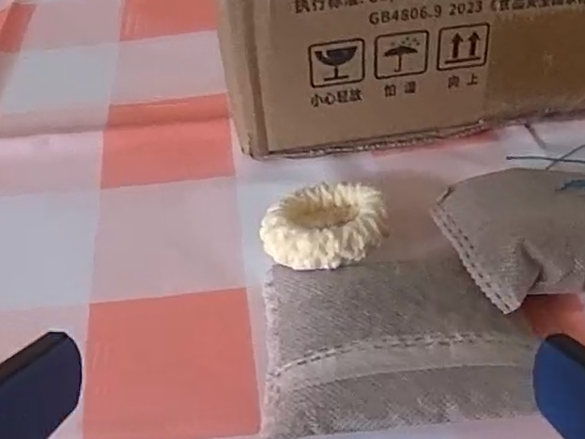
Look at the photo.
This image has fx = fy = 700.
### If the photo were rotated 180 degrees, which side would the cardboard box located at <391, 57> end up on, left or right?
left

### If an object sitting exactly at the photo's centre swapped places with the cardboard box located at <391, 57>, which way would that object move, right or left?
right

